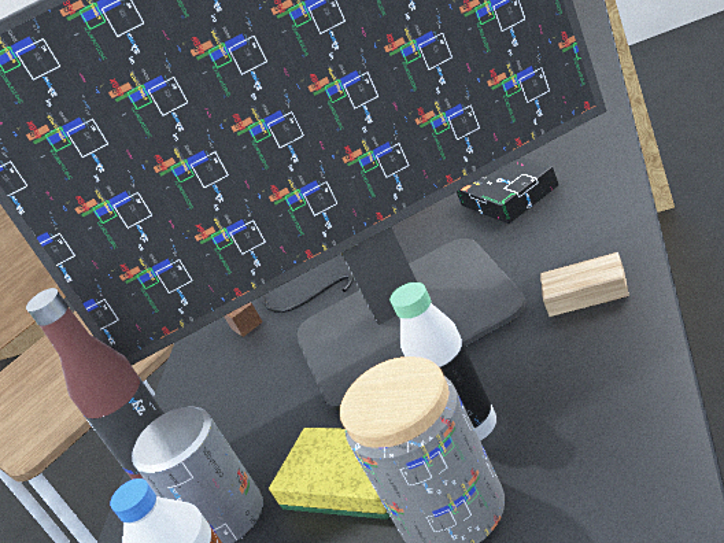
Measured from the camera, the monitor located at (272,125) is 91.5 centimetres away.
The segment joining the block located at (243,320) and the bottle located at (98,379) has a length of 26.5 centimetres.
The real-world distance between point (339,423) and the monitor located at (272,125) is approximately 28.5 centimetres.
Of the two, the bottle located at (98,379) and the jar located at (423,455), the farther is the bottle.
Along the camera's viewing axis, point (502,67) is 95.3 centimetres out.
